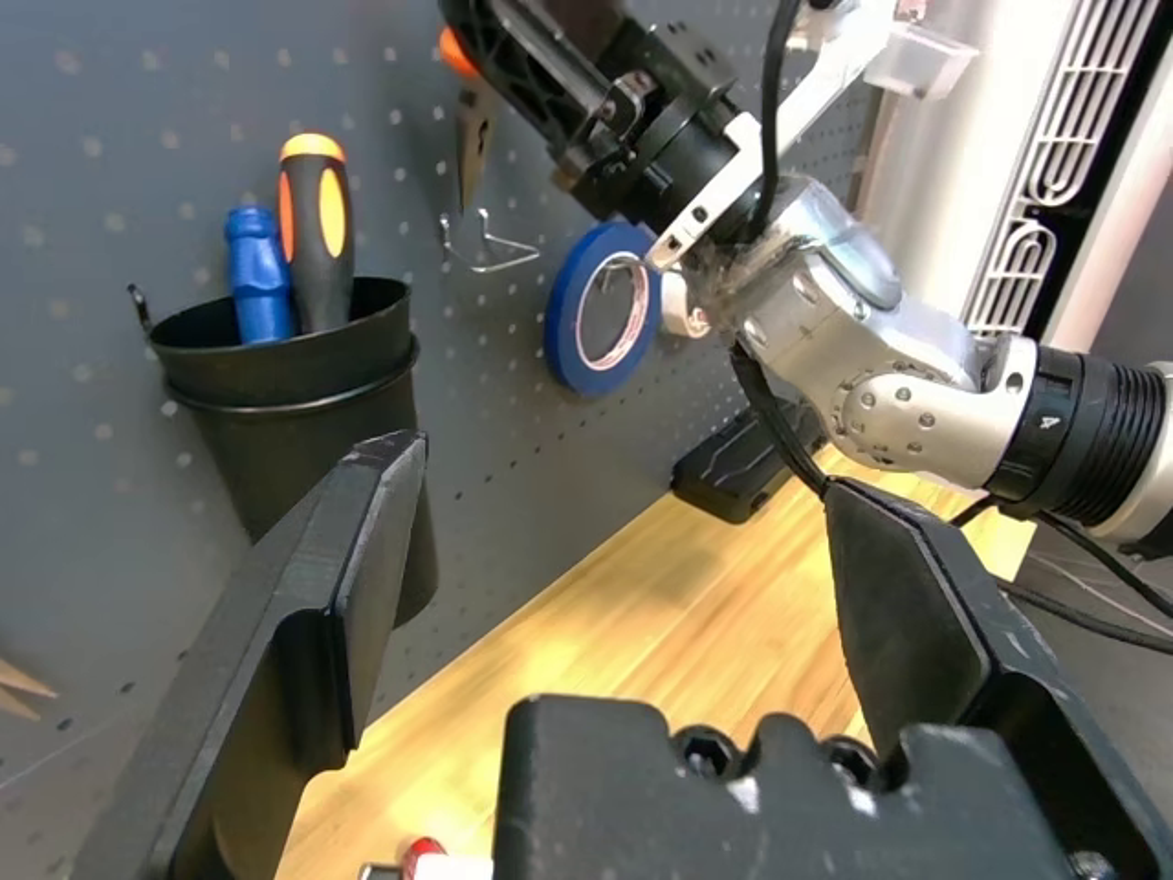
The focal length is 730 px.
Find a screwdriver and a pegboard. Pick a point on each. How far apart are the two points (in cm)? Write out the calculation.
Screwdriver: at (312, 187), depth ≈ 26.2 cm
Pegboard: at (149, 118), depth ≈ 24.3 cm
Offset in the image plane ≈ 5.1 cm
Depth offset = 26.2 - 24.3 = 1.9 cm
Straight-line distance = √(offset in the image plane² + depth offset²) = √(5.1² + 1.9²) = 5.4 cm
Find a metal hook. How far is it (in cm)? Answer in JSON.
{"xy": [526, 252], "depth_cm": 40.3}
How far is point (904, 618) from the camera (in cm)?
9.7
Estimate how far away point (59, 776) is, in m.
0.285
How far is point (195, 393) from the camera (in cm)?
23.8
